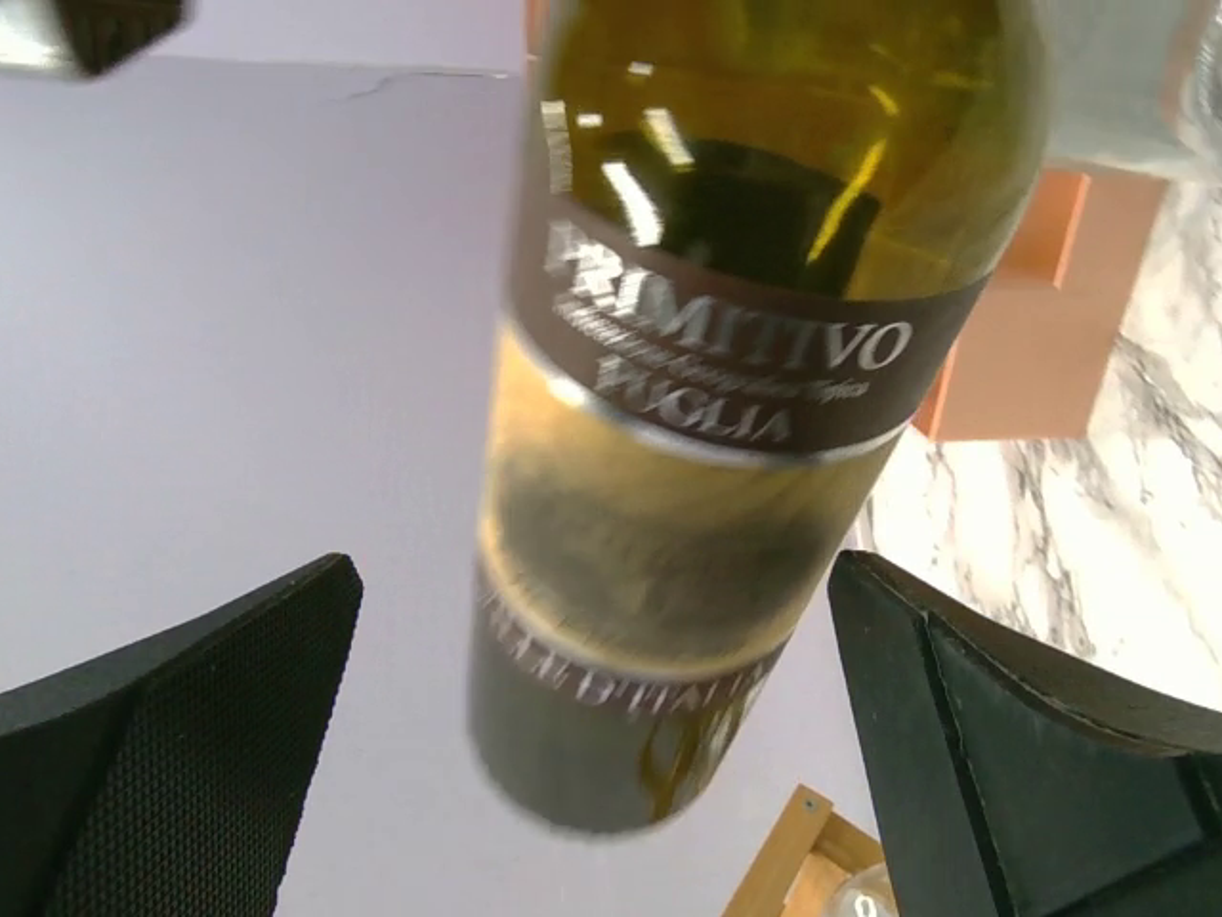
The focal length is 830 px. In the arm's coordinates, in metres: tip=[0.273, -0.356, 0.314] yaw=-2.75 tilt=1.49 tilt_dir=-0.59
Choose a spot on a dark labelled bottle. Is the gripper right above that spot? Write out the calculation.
Dark labelled bottle: pixel (785, 157)
Going straight down, the gripper lands at: (593, 573)
Gap right in the image ≈ 0.065 m
Gap up in the image ≈ 0.047 m
Image right, in the arm's axes = (cos(yaw), sin(yaw)) = (cos(-2.75), sin(-2.75)) = (-0.924, -0.382)
Image up, in the arm's axes = (-sin(yaw), cos(yaw)) = (0.382, -0.924)
Move = gap right * image right + gap up * image up = 0.065 * (-0.924, -0.382) + 0.047 * (0.382, -0.924) = (-0.042, -0.068) m
Goal = tip + move = (0.273, -0.356) + (-0.042, -0.068) = (0.231, -0.424) m
Length of the move = sqrt((-0.042)^2 + (-0.068)^2) = 0.080 m
Lined up (within 0.02 m)? 0.080 >= 0.02, so no
